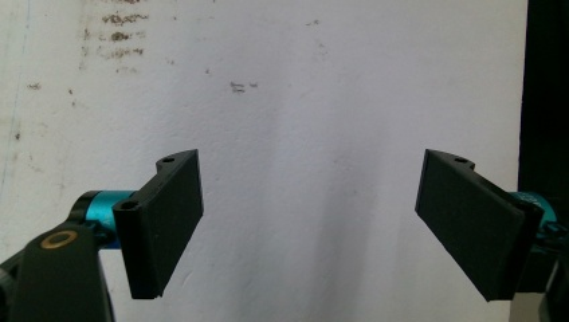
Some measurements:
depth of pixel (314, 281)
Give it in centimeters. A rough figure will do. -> Estimated at 16 cm.
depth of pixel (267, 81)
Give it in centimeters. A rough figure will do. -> Estimated at 17 cm.
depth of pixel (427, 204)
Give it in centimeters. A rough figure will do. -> Estimated at 11 cm.
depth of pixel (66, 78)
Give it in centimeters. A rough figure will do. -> Estimated at 18 cm.
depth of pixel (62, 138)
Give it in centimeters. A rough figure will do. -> Estimated at 17 cm.
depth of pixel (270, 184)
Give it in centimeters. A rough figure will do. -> Estimated at 17 cm.
